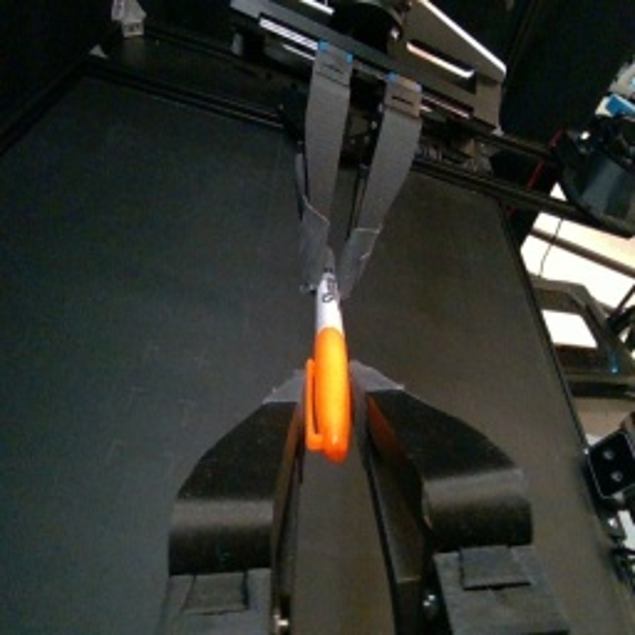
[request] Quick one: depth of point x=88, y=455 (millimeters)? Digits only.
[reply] 317
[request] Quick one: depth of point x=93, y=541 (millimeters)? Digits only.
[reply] 286
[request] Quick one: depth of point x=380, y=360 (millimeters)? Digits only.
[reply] 438
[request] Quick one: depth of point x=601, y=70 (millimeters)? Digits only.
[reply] 755
